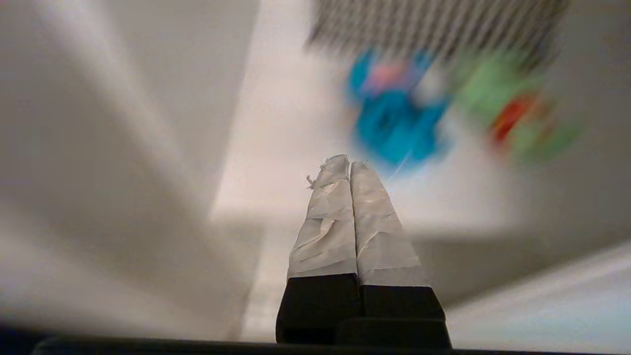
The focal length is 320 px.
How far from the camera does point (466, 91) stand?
453 millimetres

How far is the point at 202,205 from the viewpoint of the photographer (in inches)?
14.09

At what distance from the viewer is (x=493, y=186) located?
0.42 meters

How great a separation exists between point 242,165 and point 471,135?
0.33 meters

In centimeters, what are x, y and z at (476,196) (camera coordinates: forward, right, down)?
(41.5, 20.9, 2.0)

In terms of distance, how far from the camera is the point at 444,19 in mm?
486

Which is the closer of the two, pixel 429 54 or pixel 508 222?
pixel 508 222

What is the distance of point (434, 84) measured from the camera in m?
0.52

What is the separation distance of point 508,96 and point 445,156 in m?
0.11

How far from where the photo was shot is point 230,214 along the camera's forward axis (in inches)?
15.40

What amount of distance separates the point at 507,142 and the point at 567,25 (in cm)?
37.2

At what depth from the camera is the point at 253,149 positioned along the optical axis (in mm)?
437

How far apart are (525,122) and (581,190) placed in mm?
125

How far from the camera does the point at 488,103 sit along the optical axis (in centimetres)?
43.6

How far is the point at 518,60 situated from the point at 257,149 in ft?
1.24

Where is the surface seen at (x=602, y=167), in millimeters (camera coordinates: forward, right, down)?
(446, 402, -19)

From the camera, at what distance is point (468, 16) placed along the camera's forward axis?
0.48m

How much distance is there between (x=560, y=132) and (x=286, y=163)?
0.36 meters

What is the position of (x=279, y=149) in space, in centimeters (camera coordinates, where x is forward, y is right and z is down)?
(43.9, -4.9, -4.4)
